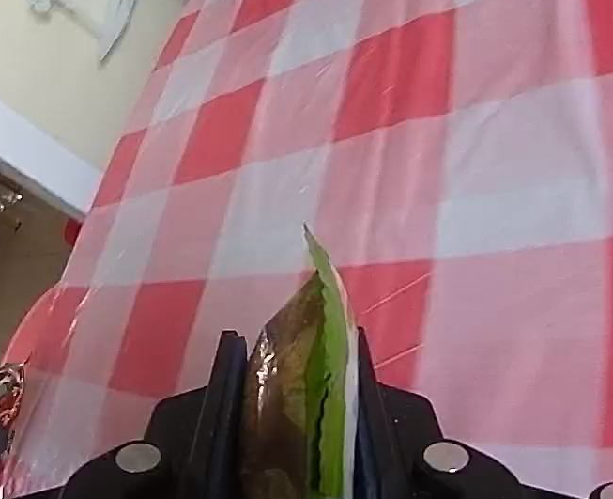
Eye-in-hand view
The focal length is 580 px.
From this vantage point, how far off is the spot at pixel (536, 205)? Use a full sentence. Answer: In camera coordinates, the spot at pixel (536, 205) has a depth of 16.0 cm.
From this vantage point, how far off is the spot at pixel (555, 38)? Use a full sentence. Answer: In camera coordinates, the spot at pixel (555, 38) has a depth of 17.8 cm.
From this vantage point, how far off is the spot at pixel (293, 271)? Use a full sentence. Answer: In camera coordinates, the spot at pixel (293, 271) has a depth of 21.5 cm.
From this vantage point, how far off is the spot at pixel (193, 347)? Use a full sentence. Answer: In camera coordinates, the spot at pixel (193, 347) has a depth of 23.4 cm.
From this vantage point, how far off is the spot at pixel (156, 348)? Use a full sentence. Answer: In camera coordinates, the spot at pixel (156, 348) has a depth of 25.1 cm.
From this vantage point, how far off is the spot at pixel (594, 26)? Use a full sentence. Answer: In camera coordinates, the spot at pixel (594, 26) has a depth of 16.8 cm.
